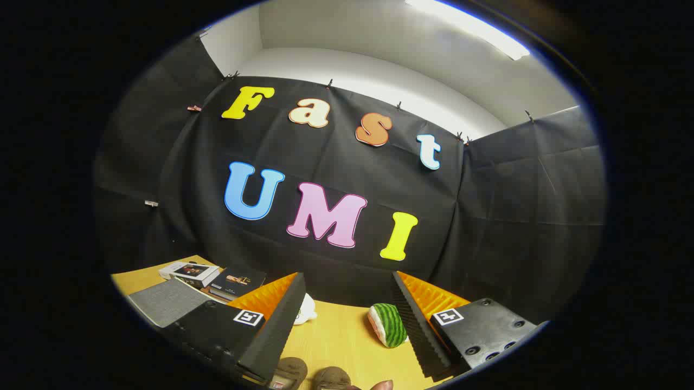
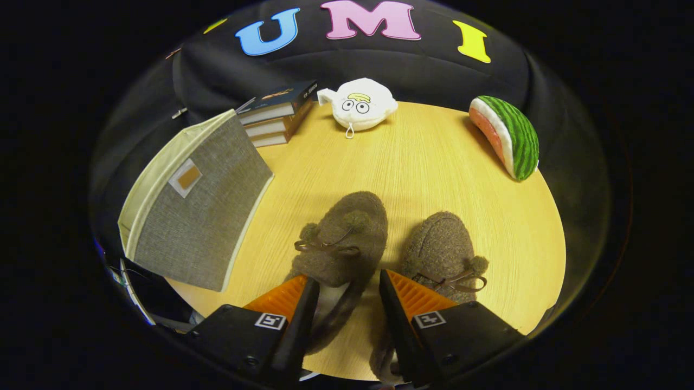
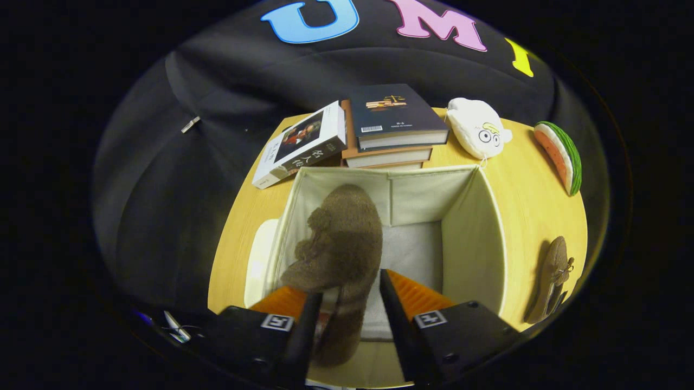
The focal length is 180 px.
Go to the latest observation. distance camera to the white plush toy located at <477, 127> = 29 cm
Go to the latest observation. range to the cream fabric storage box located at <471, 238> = 16 cm
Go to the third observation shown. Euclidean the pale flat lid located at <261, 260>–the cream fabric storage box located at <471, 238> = 37 cm
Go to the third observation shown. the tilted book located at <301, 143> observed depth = 35 cm
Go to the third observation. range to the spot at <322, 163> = 40 cm
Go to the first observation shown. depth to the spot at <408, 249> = 97 cm
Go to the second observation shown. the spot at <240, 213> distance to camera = 25 cm
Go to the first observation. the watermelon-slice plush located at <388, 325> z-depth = 45 cm
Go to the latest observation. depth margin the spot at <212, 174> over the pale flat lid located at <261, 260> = 35 cm
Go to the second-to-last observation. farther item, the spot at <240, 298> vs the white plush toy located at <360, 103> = the white plush toy located at <360, 103>
